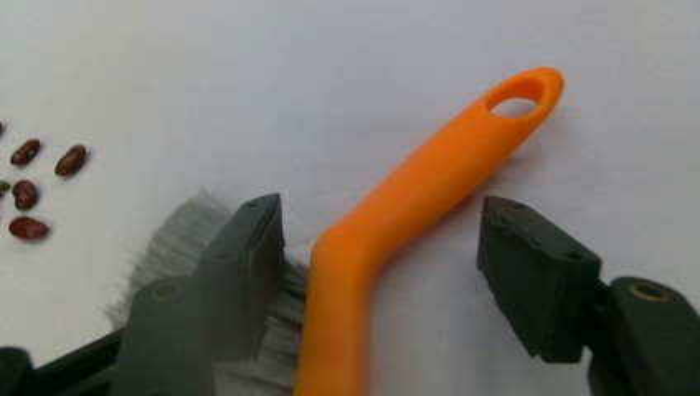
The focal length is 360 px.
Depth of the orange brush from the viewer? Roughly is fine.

Depth: 103 mm.

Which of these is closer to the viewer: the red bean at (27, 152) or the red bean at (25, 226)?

The red bean at (25, 226), by the look of it.

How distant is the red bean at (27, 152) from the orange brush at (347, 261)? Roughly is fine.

Looks like 165 mm.

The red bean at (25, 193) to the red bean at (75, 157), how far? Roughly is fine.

The distance is about 23 mm.

